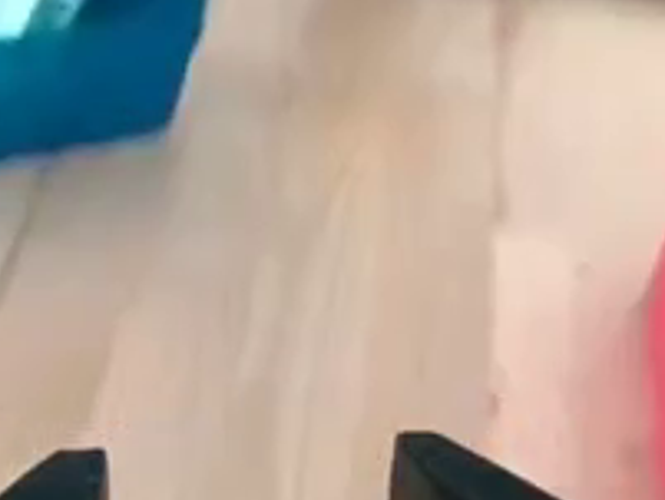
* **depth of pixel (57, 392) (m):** 0.37
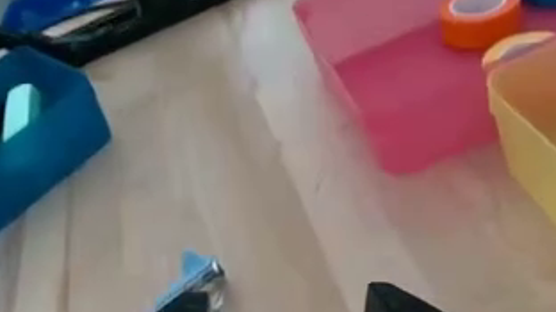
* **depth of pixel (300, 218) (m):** 0.40
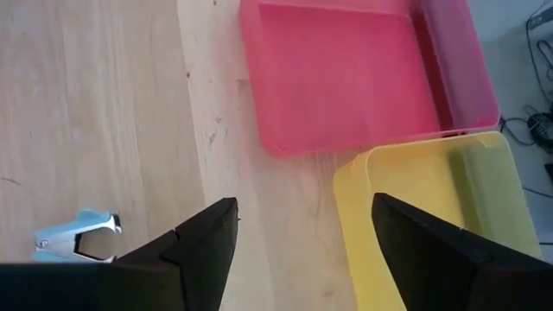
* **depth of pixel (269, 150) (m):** 0.26
